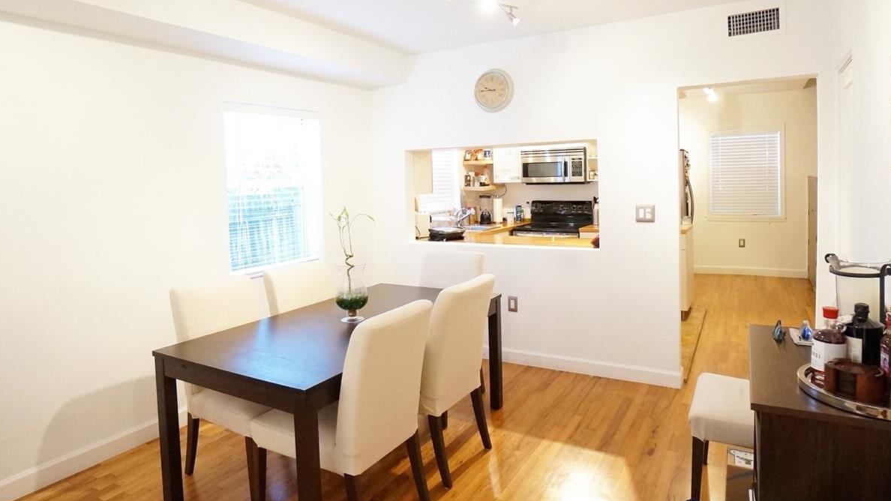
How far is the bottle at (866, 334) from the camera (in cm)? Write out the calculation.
Endpoints: (866, 303), (858, 361)
Actual size ≈ 15.7 cm
Apparent size = √((866 - 858)² + (361 - 303)²) = 59 px
Focal length ≈ 500 px
Distance from the camera = focal length × actual size / apparent size = 500 × 15.7 / 59 = 133.1 cm
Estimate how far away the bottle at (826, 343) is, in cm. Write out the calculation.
Endpoints: (824, 306), (823, 371)
Actual size ≈ 17.6 cm
Apparent size = √((824 - 823)² + (371 - 306)²) = 65 px
Distance from the camera = focal length × actual size / apparent size = 500 × 17.6 / 65 = 135.4 cm
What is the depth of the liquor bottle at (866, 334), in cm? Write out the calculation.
Endpoints: (866, 304), (859, 361)
Actual size ≈ 15.6 cm
Apparent size = √((866 - 859)² + (361 - 304)²) = 57 px
Distance from the camera = focal length × actual size / apparent size = 500 × 15.6 / 57 = 136.8 cm
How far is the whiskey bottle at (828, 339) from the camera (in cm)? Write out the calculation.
Endpoints: (825, 306), (822, 372)
Actual size ≈ 17.9 cm
Apparent size = √((825 - 822)² + (372 - 306)²) = 66 px
Distance from the camera = focal length × actual size / apparent size = 500 × 17.9 / 66 = 135.6 cm
